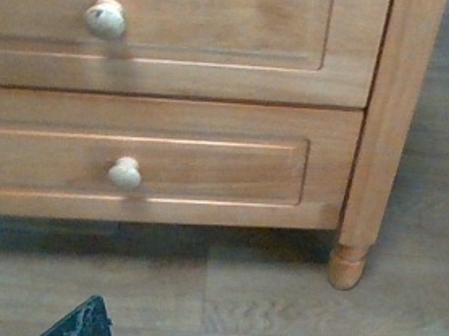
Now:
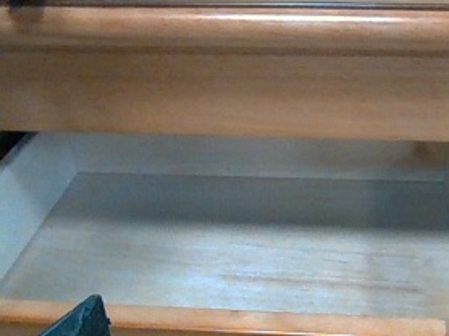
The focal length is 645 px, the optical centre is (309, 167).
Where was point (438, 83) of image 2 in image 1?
out of view
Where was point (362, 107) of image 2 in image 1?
out of view
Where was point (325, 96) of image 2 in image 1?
out of view
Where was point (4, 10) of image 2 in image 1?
out of view
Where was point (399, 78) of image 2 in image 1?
out of view
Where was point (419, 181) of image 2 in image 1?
out of view
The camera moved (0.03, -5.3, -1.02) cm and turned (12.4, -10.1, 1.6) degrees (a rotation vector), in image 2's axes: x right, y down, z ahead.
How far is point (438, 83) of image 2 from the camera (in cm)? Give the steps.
In image 1: out of view, so can't triangulate
Depth by eye: about 39.3 cm
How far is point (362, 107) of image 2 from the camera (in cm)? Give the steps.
In image 1: out of view, so can't triangulate
Depth by eye: about 40.7 cm
